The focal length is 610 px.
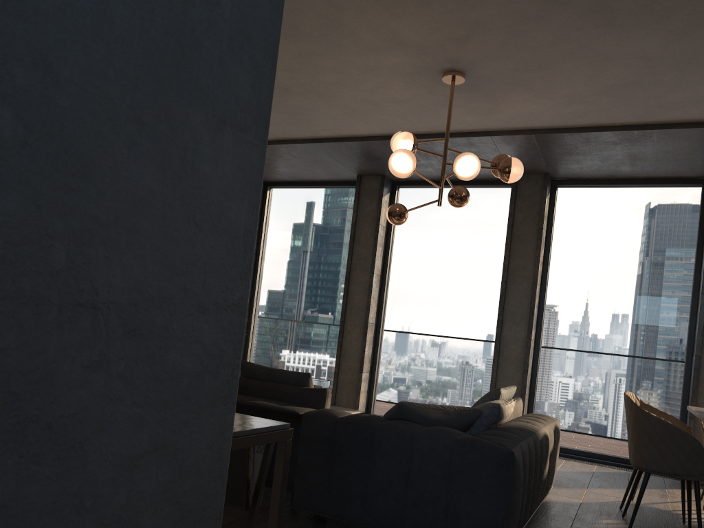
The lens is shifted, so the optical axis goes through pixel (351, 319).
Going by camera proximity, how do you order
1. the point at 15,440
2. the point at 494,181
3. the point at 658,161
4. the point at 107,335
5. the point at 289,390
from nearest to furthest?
1. the point at 15,440
2. the point at 107,335
3. the point at 289,390
4. the point at 658,161
5. the point at 494,181

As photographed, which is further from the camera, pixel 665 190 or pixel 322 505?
pixel 665 190

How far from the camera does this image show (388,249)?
7.54 m

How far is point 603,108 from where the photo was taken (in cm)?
488

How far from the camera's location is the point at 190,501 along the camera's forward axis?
75 centimetres

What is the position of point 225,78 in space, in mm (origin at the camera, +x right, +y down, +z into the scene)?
(-153, -291, 735)

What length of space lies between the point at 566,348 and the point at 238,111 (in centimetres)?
637

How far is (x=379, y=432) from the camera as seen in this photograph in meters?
3.03

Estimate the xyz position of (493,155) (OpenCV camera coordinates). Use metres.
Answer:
(1.44, -1.67, 6.19)

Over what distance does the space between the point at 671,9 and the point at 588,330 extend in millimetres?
3680

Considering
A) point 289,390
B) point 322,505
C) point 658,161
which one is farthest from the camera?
point 658,161

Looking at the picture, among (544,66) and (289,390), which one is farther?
(544,66)

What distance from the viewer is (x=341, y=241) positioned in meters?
7.88

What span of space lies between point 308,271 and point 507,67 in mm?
4226

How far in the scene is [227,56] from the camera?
0.73 metres

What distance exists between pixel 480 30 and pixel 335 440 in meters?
2.76

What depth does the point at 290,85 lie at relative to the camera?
5.13 m

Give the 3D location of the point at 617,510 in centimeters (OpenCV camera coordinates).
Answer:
(188, 135, 429)

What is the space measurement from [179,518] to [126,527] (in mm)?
86

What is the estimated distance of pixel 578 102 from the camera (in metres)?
4.81

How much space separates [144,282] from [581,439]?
654 centimetres

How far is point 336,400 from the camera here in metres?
7.43
